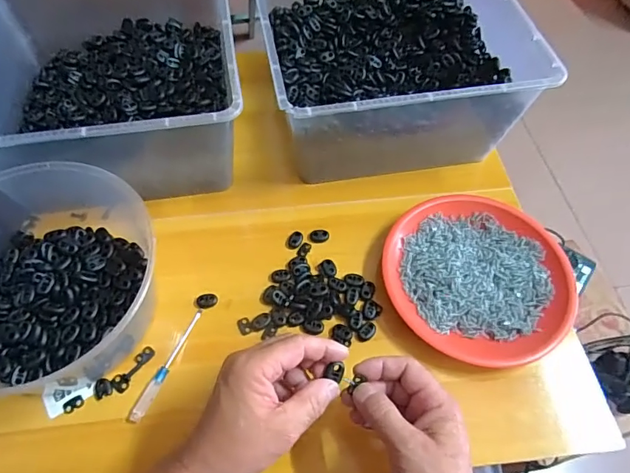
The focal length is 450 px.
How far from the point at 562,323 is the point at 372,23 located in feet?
1.474

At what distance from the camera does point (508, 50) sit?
21.67 inches

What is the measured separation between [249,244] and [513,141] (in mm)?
1064

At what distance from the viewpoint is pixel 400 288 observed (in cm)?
47.9

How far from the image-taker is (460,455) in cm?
32.8

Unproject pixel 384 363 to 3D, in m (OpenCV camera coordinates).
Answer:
(0.057, 0.104, 0.372)

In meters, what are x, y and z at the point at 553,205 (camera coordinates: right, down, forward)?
(0.603, -0.079, 1.174)

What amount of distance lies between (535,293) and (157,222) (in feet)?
1.386

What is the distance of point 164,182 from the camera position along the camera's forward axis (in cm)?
52.6

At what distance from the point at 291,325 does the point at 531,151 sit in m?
1.057

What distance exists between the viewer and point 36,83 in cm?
58.9

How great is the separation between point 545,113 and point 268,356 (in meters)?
2.133

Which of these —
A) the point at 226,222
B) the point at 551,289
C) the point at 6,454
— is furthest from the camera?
the point at 226,222

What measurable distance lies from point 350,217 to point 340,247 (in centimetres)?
4.2

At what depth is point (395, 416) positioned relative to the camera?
1.118 feet

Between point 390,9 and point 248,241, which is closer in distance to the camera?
point 248,241

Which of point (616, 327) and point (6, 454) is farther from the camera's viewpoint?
point (616, 327)

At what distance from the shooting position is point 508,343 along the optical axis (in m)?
0.458

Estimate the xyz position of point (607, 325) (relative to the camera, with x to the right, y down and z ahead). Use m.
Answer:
(0.479, 0.146, 0.761)

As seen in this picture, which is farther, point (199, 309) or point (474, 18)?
point (474, 18)

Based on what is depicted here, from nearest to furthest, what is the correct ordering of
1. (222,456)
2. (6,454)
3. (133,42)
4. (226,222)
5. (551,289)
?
(222,456), (6,454), (551,289), (226,222), (133,42)

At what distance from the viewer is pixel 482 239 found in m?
0.521

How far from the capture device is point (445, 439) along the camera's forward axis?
12.99 inches
